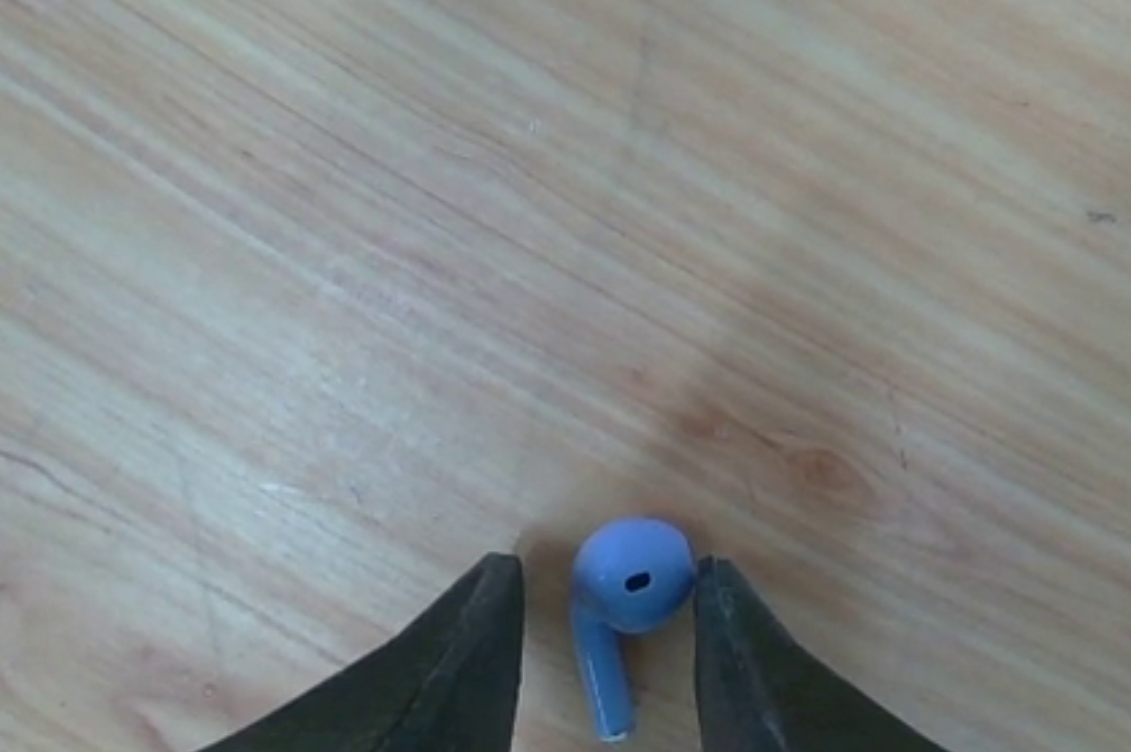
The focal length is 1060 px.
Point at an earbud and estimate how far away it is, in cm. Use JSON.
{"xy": [634, 577], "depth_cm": 15.0}
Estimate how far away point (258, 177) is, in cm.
14.7
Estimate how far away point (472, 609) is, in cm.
12.1
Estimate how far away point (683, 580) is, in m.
0.15
